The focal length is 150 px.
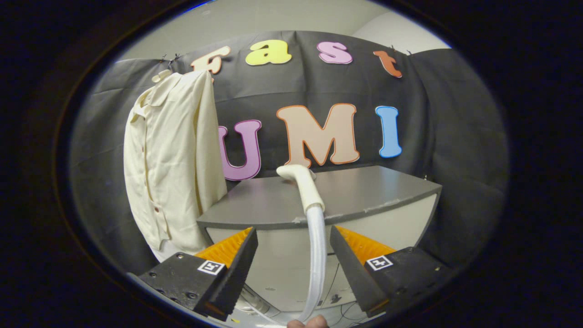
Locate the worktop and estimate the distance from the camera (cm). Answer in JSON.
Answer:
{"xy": [364, 191], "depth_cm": 28.6}

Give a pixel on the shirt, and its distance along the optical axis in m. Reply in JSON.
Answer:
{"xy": [171, 155], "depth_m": 0.239}

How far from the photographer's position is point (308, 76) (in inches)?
22.18

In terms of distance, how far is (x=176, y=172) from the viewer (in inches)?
9.56

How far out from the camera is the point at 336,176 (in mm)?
432

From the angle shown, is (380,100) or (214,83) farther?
(380,100)

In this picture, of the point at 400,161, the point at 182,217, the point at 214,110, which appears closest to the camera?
the point at 182,217

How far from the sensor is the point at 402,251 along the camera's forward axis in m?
0.066

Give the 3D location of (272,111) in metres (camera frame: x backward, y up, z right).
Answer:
(-0.595, 0.288, -0.094)

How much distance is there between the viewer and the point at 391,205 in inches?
8.52

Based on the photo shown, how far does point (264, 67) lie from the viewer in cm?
54.5

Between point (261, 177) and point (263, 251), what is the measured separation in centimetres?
47.5

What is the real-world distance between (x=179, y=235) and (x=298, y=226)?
11.66 inches

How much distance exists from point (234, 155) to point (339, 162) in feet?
1.589

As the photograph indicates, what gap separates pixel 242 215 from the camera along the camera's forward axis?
0.775 ft

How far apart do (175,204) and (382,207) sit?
0.418 m

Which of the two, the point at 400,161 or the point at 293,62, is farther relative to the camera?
the point at 400,161

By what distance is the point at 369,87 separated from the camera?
576 mm

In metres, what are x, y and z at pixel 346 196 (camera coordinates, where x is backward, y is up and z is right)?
(-0.278, -0.059, 0.103)
